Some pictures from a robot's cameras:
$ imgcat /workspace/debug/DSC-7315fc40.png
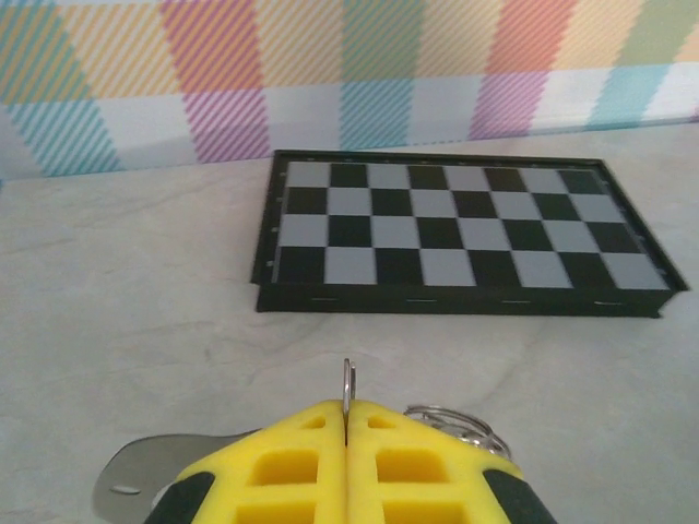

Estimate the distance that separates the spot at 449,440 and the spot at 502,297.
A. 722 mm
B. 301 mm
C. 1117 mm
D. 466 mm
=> B
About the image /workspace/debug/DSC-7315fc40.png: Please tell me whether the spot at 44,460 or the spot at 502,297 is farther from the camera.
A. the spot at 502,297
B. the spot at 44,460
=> A
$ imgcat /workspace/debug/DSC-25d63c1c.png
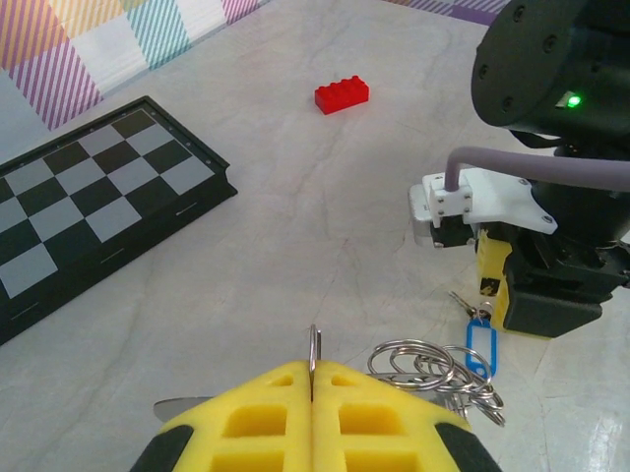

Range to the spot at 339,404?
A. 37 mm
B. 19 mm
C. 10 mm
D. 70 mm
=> D
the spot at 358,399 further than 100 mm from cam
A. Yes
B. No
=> B
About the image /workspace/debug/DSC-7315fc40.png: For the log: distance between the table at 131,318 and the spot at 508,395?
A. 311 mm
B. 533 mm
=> A
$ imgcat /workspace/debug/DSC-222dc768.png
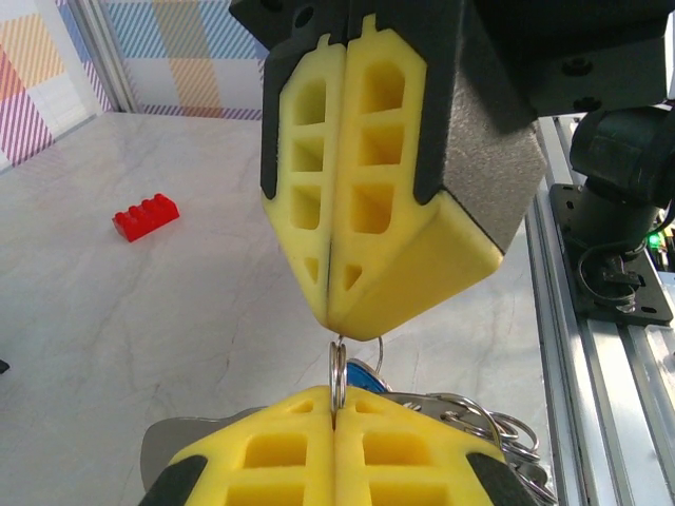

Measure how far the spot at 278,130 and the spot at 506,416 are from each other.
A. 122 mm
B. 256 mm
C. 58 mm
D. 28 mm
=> B
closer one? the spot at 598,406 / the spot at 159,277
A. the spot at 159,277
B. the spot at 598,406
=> B
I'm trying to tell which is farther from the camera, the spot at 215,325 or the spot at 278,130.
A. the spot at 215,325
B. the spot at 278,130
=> A
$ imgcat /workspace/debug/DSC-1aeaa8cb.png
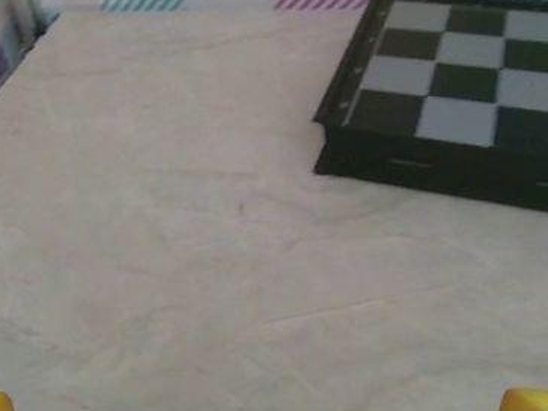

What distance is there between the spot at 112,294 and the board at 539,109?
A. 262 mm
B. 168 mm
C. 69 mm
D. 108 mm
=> A
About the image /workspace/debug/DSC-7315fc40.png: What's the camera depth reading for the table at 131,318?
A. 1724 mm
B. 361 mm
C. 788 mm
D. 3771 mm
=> B
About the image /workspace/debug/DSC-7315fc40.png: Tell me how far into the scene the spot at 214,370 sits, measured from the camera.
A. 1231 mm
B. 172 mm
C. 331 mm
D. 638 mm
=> C
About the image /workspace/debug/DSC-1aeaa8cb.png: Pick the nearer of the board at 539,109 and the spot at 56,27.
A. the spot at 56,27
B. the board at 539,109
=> B
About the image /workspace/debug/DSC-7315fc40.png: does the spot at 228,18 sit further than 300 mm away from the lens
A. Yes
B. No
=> A
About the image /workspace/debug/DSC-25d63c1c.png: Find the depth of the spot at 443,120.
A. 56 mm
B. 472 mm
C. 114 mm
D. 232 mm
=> B
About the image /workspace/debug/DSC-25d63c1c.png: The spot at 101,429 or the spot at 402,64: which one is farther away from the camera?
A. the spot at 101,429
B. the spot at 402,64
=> B
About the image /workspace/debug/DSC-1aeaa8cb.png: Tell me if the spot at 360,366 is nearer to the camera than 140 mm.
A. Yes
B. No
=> B
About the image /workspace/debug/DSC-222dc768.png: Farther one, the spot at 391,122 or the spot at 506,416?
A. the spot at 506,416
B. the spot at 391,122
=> A
